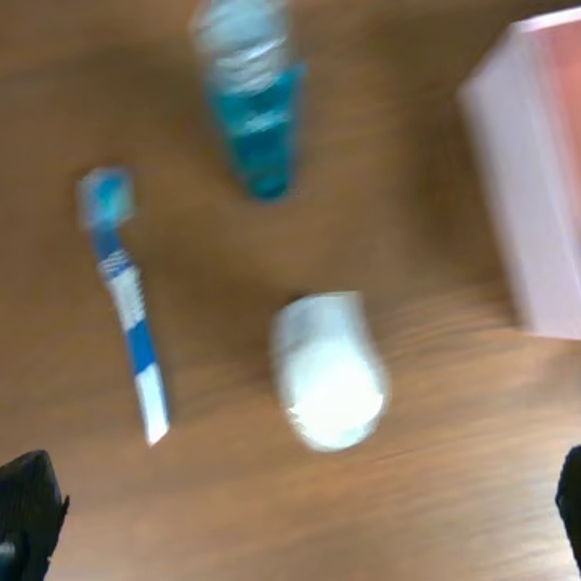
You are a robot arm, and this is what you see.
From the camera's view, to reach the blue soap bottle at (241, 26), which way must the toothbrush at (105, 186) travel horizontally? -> right
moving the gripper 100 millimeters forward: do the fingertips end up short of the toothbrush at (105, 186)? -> Yes
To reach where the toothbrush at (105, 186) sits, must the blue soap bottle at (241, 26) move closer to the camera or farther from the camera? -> farther
